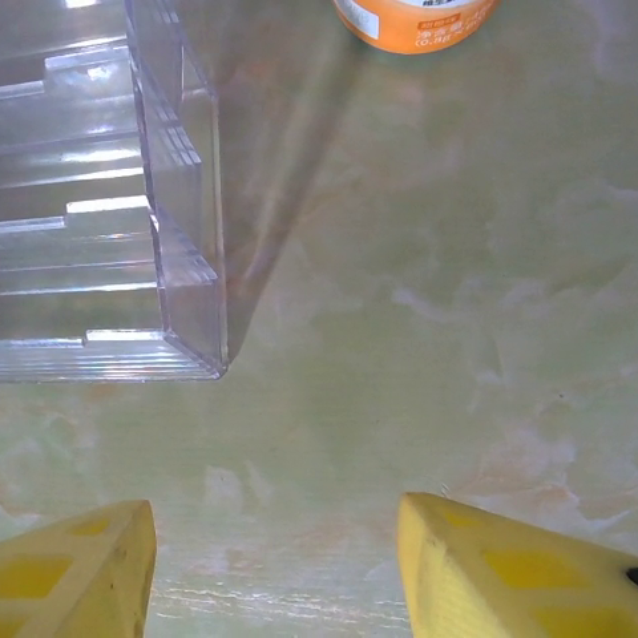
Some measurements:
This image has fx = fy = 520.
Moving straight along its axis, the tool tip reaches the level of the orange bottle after 9.0 centimetres.
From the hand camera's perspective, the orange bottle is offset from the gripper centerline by 8.6 centimetres up.
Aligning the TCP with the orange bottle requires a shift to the right.
